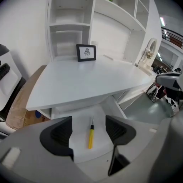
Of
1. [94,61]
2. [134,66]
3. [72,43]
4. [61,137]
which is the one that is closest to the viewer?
[61,137]

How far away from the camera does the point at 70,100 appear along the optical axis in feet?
0.42

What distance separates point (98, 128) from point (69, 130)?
238 mm

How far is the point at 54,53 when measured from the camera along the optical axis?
32.1 centimetres

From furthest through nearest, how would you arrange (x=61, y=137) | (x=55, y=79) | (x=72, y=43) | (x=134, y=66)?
(x=134, y=66) → (x=72, y=43) → (x=55, y=79) → (x=61, y=137)

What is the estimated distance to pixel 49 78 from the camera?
0.567 feet

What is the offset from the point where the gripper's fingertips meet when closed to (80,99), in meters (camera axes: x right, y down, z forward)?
(-0.033, -0.031, 0.022)

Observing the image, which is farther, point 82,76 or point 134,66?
point 134,66

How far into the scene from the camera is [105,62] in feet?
1.25

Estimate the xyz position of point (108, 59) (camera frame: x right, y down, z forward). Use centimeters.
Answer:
(16.9, -31.2, 47.6)

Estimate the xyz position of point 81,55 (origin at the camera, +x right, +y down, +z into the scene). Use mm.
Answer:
(-61, -235, 313)

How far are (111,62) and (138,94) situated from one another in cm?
37.9

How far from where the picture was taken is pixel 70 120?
82mm

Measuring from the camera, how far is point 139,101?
119.5 centimetres

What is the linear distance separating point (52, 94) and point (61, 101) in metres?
0.04

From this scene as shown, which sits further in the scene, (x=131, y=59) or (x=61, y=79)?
(x=131, y=59)

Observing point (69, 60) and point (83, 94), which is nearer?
point (83, 94)

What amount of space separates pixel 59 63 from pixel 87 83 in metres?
0.26

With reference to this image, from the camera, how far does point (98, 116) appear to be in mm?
302

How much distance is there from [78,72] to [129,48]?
0.92m

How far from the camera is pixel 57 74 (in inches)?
7.63

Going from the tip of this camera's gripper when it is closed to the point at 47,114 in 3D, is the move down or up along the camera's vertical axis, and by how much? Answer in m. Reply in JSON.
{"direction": "down", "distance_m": 0.047}

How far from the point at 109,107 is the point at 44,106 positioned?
0.34m

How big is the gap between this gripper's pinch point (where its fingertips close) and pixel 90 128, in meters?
0.20

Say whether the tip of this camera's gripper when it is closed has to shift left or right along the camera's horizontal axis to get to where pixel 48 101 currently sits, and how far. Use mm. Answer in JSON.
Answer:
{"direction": "left", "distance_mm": 111}

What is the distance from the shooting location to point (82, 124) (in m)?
0.26

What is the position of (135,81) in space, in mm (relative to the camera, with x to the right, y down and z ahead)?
(243, -51, 249)
